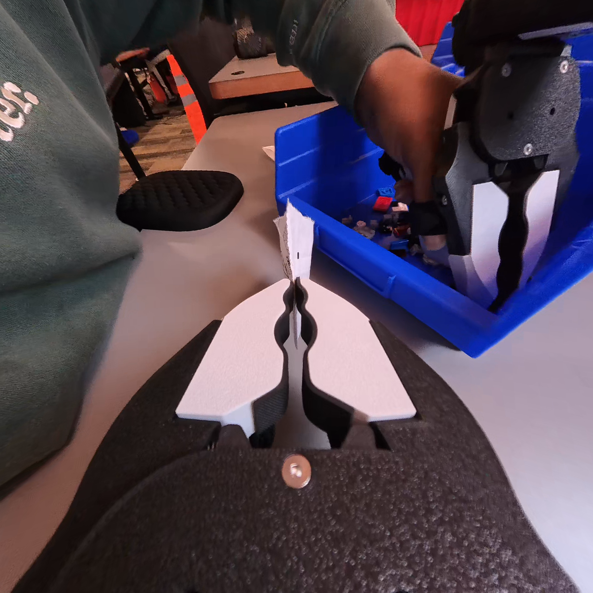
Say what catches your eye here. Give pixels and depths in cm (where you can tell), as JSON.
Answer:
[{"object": "bin", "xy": [369, 266], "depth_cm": 18.0}, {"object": "white paper bag", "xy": [296, 244], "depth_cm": 13.7}, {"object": "green sweatshirt", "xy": [48, 192], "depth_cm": 17.1}, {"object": "black chair seat", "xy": [179, 199], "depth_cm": 32.3}, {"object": "orange cone", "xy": [189, 93]}]

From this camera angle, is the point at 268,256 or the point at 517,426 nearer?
the point at 517,426

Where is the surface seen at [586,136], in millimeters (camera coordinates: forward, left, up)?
(246, -288, 158)

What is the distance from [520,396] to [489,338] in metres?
0.057

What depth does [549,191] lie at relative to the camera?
0.155 metres

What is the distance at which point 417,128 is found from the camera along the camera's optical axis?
0.172 meters

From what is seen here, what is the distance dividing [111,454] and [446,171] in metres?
0.181

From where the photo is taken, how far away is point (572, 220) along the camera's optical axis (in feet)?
0.800

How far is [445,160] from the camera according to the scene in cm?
14.0

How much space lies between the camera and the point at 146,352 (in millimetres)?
202

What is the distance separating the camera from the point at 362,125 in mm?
217

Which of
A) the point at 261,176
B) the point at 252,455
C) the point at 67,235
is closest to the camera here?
the point at 252,455

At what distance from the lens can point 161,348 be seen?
20.4 centimetres

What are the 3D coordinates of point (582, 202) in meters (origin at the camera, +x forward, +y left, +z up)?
(0.259, -0.298, 0.098)

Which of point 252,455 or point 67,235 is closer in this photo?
point 252,455

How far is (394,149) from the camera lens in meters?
0.192

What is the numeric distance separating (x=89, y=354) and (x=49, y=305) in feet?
0.150

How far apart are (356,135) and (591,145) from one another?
0.231 m
